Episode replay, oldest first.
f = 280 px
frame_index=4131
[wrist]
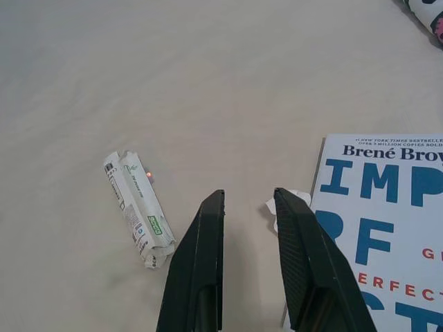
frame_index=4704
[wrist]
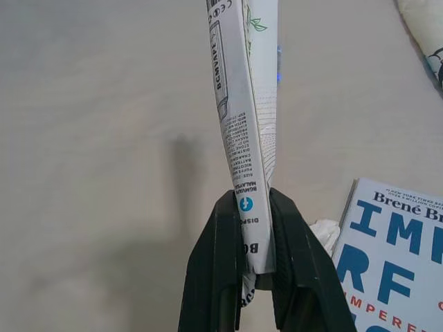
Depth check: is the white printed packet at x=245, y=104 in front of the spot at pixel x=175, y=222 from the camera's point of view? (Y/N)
Y
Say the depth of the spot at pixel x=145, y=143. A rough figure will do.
336 millimetres
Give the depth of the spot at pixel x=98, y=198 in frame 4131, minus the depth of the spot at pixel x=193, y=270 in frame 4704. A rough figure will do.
236 millimetres
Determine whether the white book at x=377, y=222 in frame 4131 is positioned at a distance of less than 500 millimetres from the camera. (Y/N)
Y
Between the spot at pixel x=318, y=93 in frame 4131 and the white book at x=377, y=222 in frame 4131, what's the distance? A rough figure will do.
172 millimetres
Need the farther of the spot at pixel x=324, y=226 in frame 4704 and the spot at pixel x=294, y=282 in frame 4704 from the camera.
the spot at pixel x=324, y=226 in frame 4704
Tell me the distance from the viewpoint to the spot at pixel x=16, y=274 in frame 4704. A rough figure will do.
246 millimetres
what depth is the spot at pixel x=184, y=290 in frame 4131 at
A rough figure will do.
65 millimetres
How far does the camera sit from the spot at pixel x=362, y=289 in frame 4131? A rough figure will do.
206 millimetres
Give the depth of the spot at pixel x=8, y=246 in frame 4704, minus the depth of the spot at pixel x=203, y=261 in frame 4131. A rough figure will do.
188 millimetres
